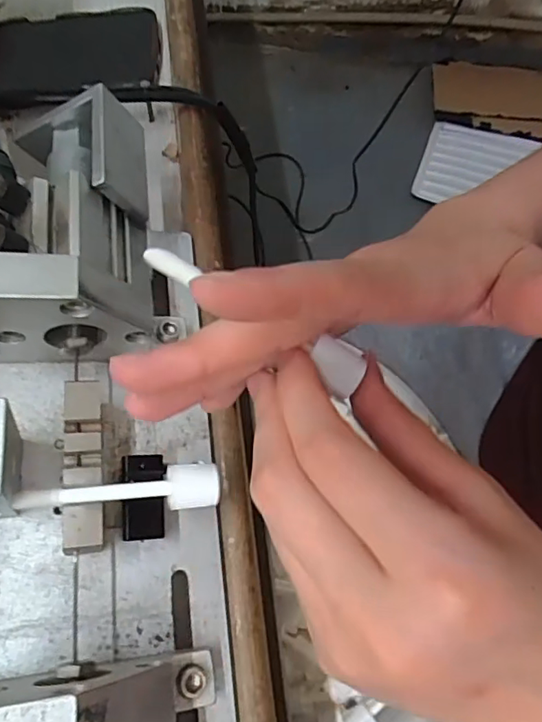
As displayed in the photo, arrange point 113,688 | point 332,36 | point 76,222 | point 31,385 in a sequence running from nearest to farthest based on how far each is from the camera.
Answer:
point 113,688
point 76,222
point 31,385
point 332,36

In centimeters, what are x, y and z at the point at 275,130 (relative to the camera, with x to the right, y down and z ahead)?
(1.0, -56.7, 132.5)

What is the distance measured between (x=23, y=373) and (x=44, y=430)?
1.23 inches

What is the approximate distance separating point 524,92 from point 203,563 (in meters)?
1.532

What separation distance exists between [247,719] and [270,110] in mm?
1350

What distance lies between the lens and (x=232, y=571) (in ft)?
0.860

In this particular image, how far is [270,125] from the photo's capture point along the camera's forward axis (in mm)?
1320

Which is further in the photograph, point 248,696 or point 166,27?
point 166,27

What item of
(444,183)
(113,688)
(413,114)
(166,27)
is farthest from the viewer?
(444,183)

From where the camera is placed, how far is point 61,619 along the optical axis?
0.229 meters

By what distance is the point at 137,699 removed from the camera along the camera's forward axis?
0.607ft

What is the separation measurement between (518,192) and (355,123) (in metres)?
1.210

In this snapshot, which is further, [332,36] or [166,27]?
[332,36]

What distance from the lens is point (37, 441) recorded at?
0.252 m

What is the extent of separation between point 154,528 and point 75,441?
0.051 m

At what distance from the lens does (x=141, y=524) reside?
0.774 ft

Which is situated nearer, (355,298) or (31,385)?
(355,298)

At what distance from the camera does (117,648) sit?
0.232 meters

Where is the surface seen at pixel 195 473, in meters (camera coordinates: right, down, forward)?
(-0.033, 0.048, 0.235)

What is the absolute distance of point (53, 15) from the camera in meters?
0.410

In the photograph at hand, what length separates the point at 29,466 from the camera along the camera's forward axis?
0.808 feet

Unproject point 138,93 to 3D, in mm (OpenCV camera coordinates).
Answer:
(-86, -175, 345)

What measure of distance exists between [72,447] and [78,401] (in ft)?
0.068
